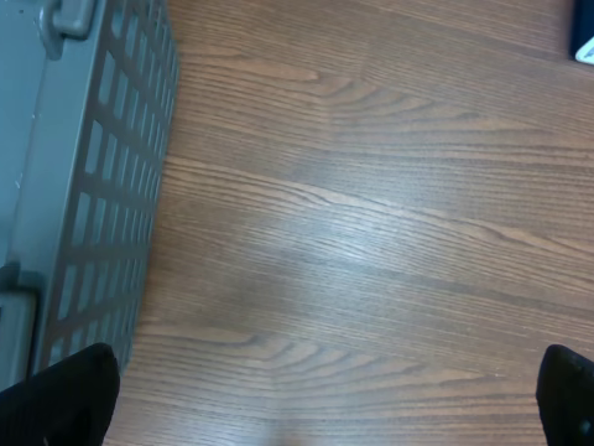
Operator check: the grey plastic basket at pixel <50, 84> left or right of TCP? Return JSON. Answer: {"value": "left"}
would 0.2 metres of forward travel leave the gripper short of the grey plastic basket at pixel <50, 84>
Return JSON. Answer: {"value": false}
